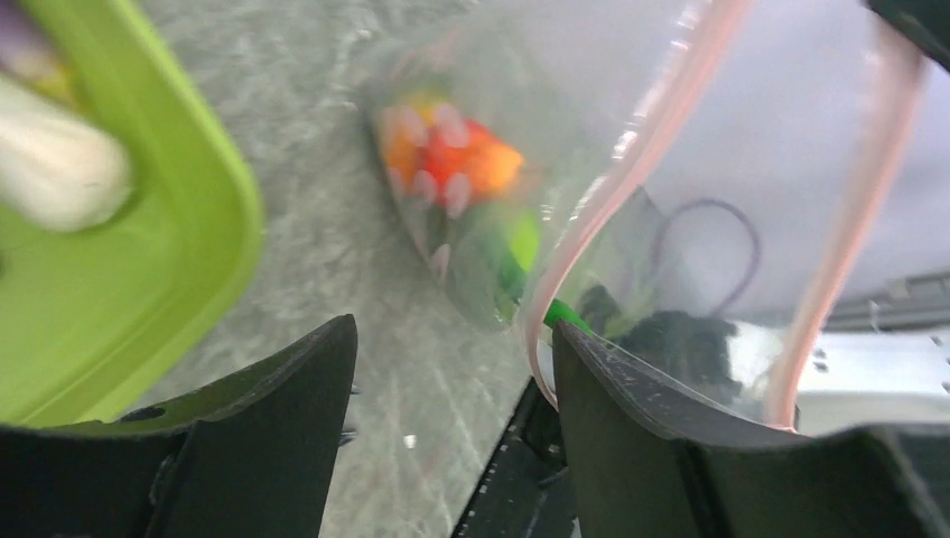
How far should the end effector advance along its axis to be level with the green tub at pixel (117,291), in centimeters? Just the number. 7.3
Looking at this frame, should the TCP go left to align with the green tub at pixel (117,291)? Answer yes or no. yes
